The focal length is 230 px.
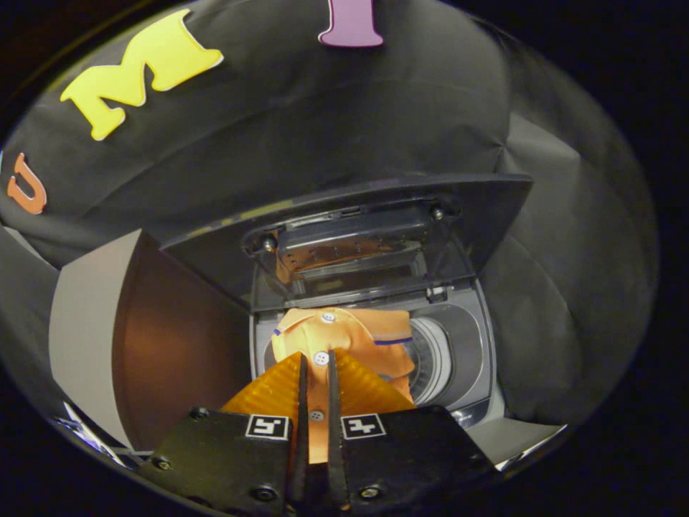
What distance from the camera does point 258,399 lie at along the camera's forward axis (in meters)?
0.075

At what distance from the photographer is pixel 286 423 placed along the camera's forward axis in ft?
0.183

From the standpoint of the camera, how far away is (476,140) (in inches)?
16.58

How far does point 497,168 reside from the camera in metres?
0.468

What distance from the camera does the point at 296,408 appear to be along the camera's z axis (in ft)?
0.238
